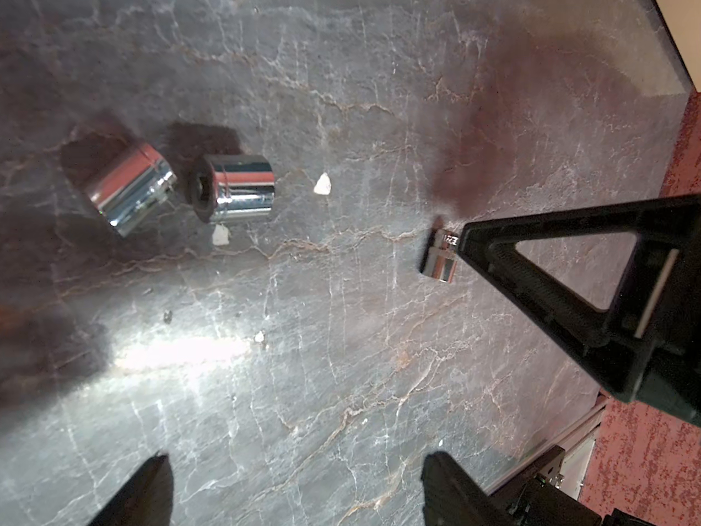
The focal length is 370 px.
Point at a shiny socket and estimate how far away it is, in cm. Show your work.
Position in the image: (233, 182)
Endpoints: (190, 189), (274, 189)
Apparent size = 274 - 190 = 84 px
Real size ≈ 2.6 cm
Distance from the camera = focal length * real size / apparent size = 370 * 2.6 / 84 = 11.5 cm
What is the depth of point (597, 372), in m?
0.130
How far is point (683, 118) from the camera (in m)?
0.539
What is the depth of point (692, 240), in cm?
11.1
